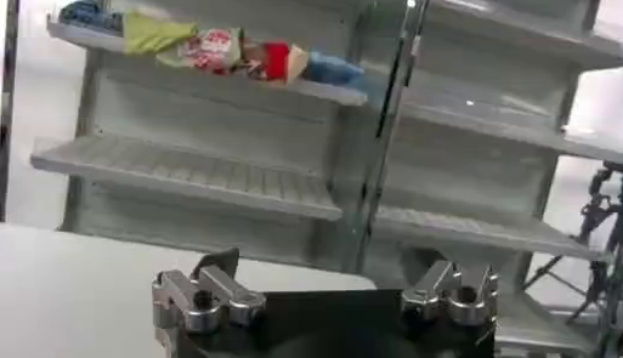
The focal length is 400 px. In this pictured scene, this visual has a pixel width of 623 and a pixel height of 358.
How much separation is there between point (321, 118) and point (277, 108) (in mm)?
172

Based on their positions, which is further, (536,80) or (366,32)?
(536,80)

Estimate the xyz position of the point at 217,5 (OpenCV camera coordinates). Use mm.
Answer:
(-338, -627, 1437)

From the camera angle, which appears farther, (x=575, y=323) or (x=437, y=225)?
(x=575, y=323)

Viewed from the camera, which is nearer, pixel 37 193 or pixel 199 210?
pixel 37 193

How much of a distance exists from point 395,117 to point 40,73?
3.200 ft

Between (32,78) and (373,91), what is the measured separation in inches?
36.61

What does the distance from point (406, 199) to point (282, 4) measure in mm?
860

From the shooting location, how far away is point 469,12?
3.816 ft

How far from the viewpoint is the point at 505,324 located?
152.0 centimetres

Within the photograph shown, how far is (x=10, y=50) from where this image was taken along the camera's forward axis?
94.3 centimetres

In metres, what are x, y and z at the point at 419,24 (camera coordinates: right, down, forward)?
(0.285, -0.407, 1.052)

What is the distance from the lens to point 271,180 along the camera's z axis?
4.599ft

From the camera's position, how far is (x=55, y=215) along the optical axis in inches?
55.41

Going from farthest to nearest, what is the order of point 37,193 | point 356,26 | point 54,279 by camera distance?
1. point 356,26
2. point 37,193
3. point 54,279

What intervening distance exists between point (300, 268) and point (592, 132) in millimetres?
1380

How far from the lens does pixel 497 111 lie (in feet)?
4.92

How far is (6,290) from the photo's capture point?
1.482ft

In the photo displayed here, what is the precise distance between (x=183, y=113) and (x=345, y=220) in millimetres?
719

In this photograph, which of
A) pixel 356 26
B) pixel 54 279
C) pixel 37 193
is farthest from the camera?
pixel 356 26

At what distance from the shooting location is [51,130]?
1192 mm

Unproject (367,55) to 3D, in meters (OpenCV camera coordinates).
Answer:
(0.181, -0.402, 1.300)

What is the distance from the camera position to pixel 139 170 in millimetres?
1189
